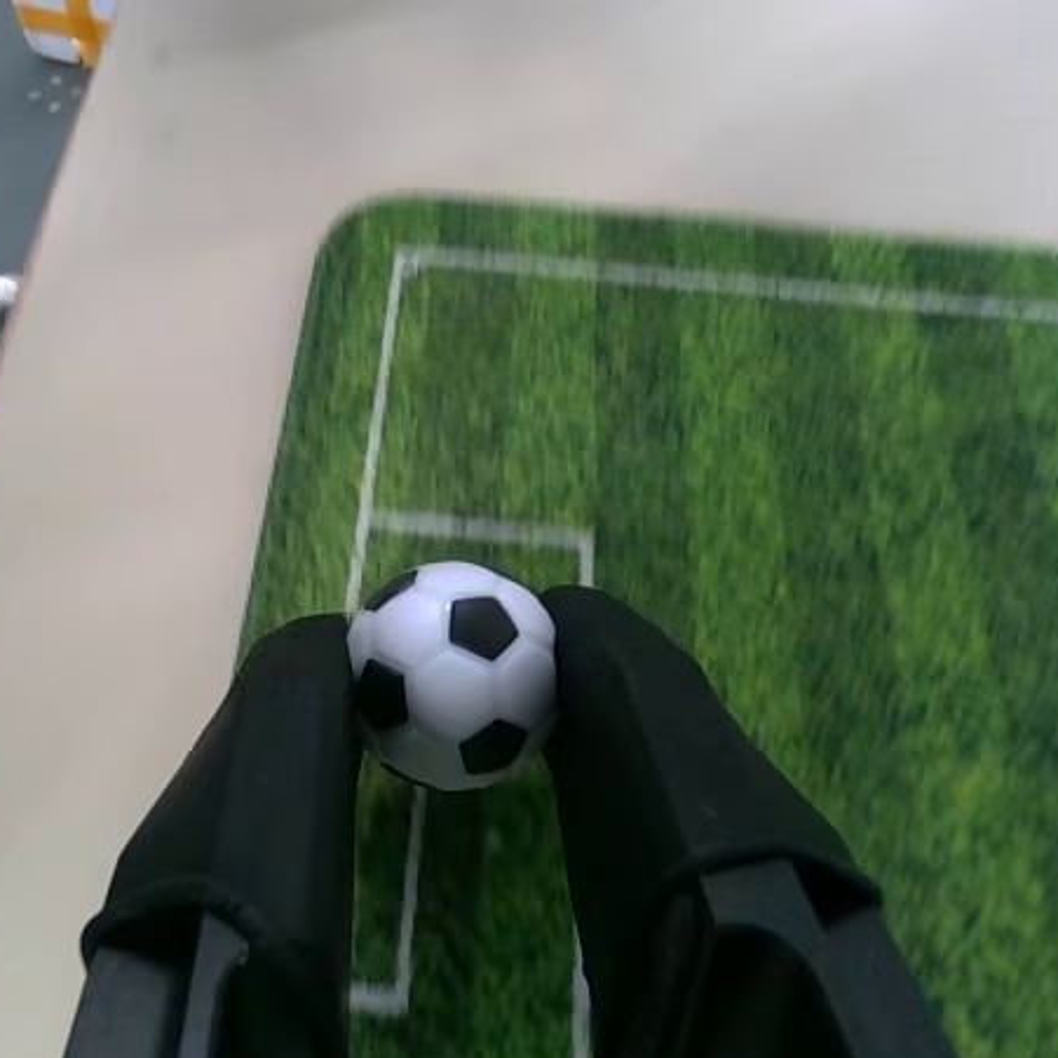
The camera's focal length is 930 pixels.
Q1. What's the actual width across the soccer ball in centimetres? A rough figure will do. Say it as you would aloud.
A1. two centimetres

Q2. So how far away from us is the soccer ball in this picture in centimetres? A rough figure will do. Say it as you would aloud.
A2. eight centimetres

